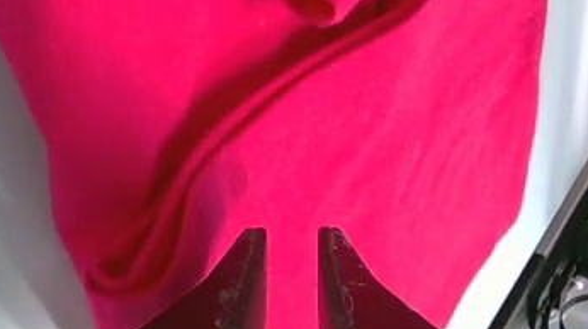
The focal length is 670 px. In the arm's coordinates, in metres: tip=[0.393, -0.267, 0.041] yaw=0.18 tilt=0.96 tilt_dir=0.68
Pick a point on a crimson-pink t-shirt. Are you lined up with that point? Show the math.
Crimson-pink t-shirt: at (395, 94)
Going straight down, the gripper lands at: (227, 210)
Offset right in the picture ≈ 0.077 m
Offset up in the picture ≈ 0.005 m
Picture right, in the arm's axes = (cos(yaw), sin(yaw)) = (cos(0.18), sin(0.18)) = (0.984, 0.179)
Picture up, in the arm's axes = (-sin(yaw), cos(yaw)) = (-0.179, 0.984)
Move = offset right × picture right + offset up × picture up = 0.077 × (0.984, 0.179) + 0.005 × (-0.179, 0.984) = (0.075, 0.019) m
New position = tip + move = (0.393, -0.267) + (0.075, 0.019) = (0.468, -0.248) m
Distance to move = √(0.075² + 0.019²) = 0.077 m
Lined up (within 0.02 m)? 0.077 ≥ 0.02, so no
